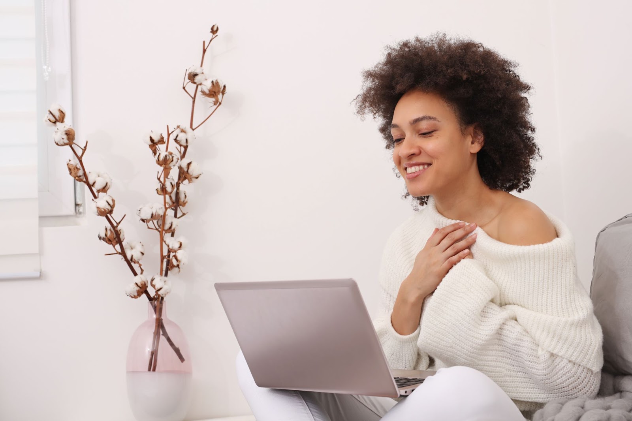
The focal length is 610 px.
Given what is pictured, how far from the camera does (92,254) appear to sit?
1967 mm

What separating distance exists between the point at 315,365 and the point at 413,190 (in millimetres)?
556

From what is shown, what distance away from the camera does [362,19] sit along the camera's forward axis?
220 cm

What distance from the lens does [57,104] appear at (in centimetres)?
181

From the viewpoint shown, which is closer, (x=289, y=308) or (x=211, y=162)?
(x=289, y=308)

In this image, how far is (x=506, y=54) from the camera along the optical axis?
7.44 feet

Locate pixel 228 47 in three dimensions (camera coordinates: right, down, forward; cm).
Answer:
(-30, -56, 210)

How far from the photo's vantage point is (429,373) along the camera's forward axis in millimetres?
1237

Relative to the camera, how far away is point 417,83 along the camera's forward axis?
1.48 meters

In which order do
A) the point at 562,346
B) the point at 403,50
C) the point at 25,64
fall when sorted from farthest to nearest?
the point at 25,64 → the point at 403,50 → the point at 562,346

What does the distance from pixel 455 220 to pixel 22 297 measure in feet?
4.45

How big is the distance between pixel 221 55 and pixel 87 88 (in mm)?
453

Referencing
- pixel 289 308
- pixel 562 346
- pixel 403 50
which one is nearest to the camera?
pixel 289 308

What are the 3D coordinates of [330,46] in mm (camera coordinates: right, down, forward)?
(51, -587, 2176)

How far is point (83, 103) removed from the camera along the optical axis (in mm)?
1999

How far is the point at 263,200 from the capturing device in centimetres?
210

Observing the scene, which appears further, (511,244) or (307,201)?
(307,201)

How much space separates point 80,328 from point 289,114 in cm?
99

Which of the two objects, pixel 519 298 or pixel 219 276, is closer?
pixel 519 298

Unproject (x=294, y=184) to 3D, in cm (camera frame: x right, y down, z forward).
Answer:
(-7, -9, 212)

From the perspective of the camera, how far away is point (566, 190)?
7.30 ft

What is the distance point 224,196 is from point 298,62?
0.54 metres

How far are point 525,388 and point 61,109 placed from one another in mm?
1467
